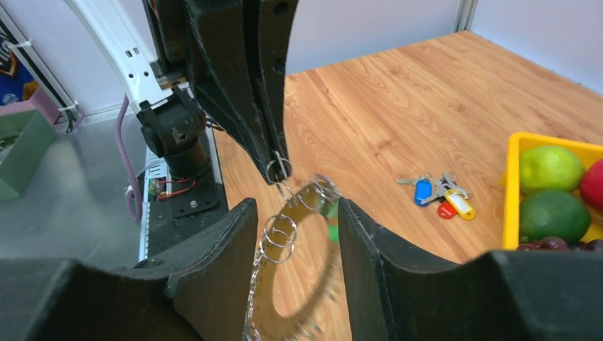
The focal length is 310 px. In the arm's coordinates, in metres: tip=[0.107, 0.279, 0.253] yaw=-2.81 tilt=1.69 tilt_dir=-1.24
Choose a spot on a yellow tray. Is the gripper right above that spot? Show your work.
Yellow tray: at (524, 141)
Where the gripper would land: below the image
Gap right in the image ≈ 0.301 m
Gap up in the image ≈ 0.237 m
Image right, in the arm's axes = (cos(yaw), sin(yaw)) = (cos(-2.81), sin(-2.81)) = (-0.946, -0.326)
Image up, in the arm's axes = (-sin(yaw), cos(yaw)) = (0.326, -0.946)
Move = gap right × image right + gap up × image up = 0.301 × (-0.946, -0.326) + 0.237 × (0.326, -0.946) = (-0.207, -0.322) m
Target = tip + move = (0.107, 0.279) + (-0.207, -0.322) = (-0.100, -0.043) m
Distance to move = √((-0.207)² + (-0.322)²) = 0.383 m
Lined up (within 0.02 m)? 0.383 ≥ 0.02, so no
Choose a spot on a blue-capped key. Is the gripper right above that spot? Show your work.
Blue-capped key: at (424, 187)
Where the gripper would land: below the image
Gap right in the image ≈ 0.167 m
Gap up in the image ≈ 0.210 m
Image right, in the arm's axes = (cos(yaw), sin(yaw)) = (cos(-2.81), sin(-2.81)) = (-0.946, -0.326)
Image up, in the arm's axes = (-sin(yaw), cos(yaw)) = (0.326, -0.946)
Move = gap right × image right + gap up × image up = 0.167 × (-0.946, -0.326) + 0.210 × (0.326, -0.946) = (-0.090, -0.253) m
Target = tip + move = (0.107, 0.279) + (-0.090, -0.253) = (0.017, 0.026) m
Distance to move = √((-0.090)² + (-0.253)²) = 0.269 m
Lined up (within 0.02 m)? 0.269 ≥ 0.02, so no
